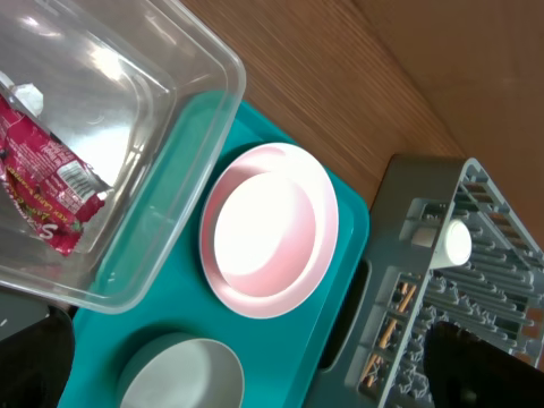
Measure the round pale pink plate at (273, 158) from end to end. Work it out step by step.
True size: about 18.3 cm
Edge pixels: (269, 144), (269, 317)
Size in the image = 317 - 144 = 173 px
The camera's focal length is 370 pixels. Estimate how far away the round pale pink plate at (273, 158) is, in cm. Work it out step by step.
Depth = focal length * true size / size in the image = 370 * 18.3 / 173 = 39.1 cm
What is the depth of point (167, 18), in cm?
22.9
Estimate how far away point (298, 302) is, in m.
0.418
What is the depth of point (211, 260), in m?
0.356
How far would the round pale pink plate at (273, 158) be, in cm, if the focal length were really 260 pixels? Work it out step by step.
Depth = focal length * true size / size in the image = 260 * 18.3 / 173 = 27.5 cm
